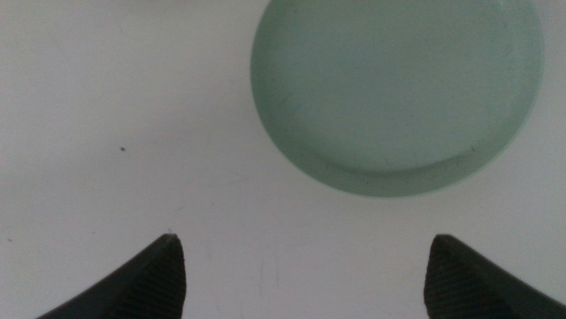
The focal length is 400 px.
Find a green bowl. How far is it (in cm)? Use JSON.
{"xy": [399, 93], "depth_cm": 27.2}
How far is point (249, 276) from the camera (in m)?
0.276
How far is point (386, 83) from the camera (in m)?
0.275
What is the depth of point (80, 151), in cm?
30.9
